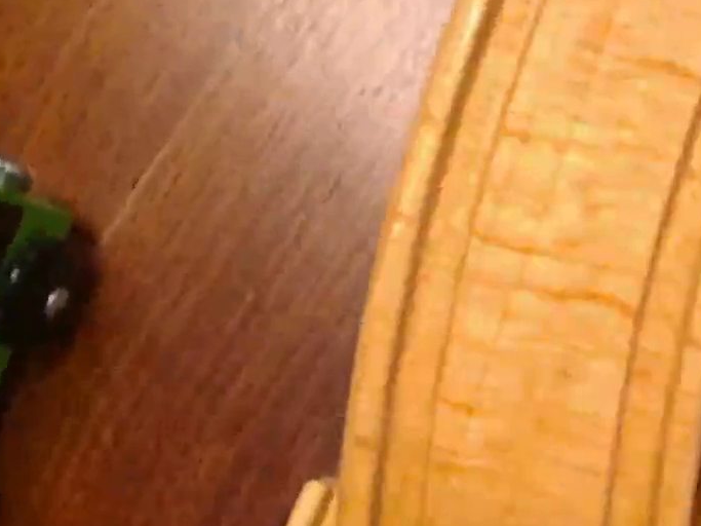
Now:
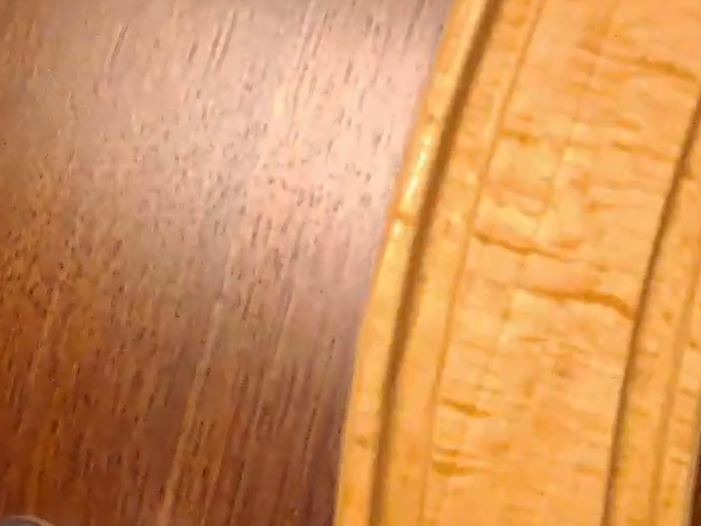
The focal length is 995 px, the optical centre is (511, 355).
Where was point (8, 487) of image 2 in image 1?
[11, 136]
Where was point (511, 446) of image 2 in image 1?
moved
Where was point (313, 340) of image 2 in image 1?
[303, 103]
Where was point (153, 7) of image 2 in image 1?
out of view
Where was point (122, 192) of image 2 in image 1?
out of view
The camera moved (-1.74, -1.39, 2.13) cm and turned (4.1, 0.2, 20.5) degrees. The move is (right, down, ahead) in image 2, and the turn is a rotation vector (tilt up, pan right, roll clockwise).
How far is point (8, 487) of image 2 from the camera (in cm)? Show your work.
Same point in image 1: (11, 136)
Lens distortion: too large to triangulate
Depth ≈ 15.1 cm
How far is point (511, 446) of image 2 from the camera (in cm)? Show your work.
Same point in image 1: it moved, so can't triangulate
Depth ≈ 11.3 cm
